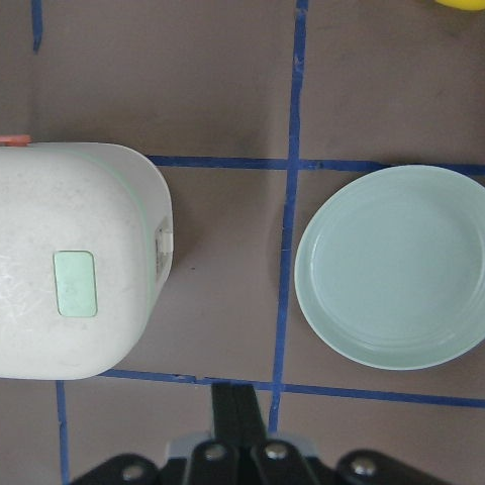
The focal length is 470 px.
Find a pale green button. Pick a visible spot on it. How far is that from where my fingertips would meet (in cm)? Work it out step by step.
Where the fingertips would meet: at (232, 415), depth ≈ 16.0 cm
Pale green button: at (72, 265), depth ≈ 29.8 cm
Forward = object depth - fingertip depth = 29.8 - 16.0 = 13.8 cm
Right of the fingertips ≈ -9.3 cm
Down from the fingertips ≈ -4.4 cm
Distance = √(forward² + right² + down²) = √(13.8² + (-9.3)² + (-4.4)²) = 17.2 cm
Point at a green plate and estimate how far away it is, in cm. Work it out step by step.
Location: (407, 265)
Edge pixels: (406, 166), (406, 369)
Size in pixels = 369 - 166 = 203 px
Physical size ≈ 20.0 cm
Depth = focal length × physical size / size in pixels = 470 × 20.0 / 203 = 46.3 cm
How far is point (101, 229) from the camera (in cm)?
29.4
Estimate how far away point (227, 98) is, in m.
0.43
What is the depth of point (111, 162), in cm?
33.5
